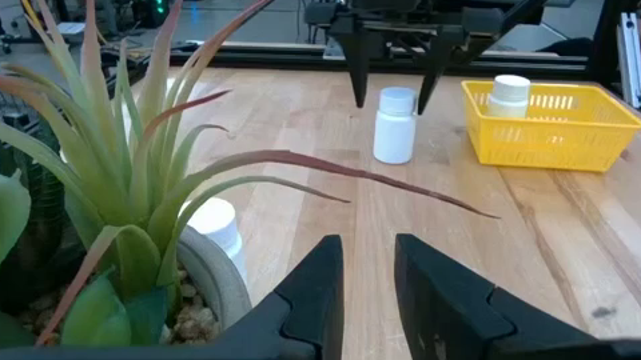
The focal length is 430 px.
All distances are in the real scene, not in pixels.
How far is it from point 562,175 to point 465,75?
0.338 metres

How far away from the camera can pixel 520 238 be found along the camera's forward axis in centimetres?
33.2

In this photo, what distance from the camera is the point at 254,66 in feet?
2.466

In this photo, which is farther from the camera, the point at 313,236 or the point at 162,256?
the point at 313,236

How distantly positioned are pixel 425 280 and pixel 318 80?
0.629 metres

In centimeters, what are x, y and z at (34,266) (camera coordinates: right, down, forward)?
(-8.4, 2.5, 12.7)

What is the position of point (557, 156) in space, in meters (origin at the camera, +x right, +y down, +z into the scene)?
(0.237, -0.023, 0.427)

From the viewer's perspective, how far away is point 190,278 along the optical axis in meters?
0.142

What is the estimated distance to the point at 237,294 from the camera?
0.396 ft

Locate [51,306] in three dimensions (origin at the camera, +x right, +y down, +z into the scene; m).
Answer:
(-0.082, 0.038, 0.132)

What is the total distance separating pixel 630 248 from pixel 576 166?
12.7cm

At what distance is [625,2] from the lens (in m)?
0.614

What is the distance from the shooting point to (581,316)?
0.869 feet

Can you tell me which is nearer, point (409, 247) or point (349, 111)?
point (409, 247)

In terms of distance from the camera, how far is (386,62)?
0.728m

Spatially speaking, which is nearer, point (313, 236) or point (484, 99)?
point (313, 236)

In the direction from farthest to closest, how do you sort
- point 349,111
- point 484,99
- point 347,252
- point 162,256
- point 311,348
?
point 349,111, point 484,99, point 347,252, point 162,256, point 311,348

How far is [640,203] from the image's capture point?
1.239 ft

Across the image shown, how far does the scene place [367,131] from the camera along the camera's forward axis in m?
0.510

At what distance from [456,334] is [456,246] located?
268 millimetres

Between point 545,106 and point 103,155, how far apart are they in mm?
523

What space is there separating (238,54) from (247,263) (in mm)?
556

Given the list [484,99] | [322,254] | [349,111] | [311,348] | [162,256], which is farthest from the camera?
[349,111]
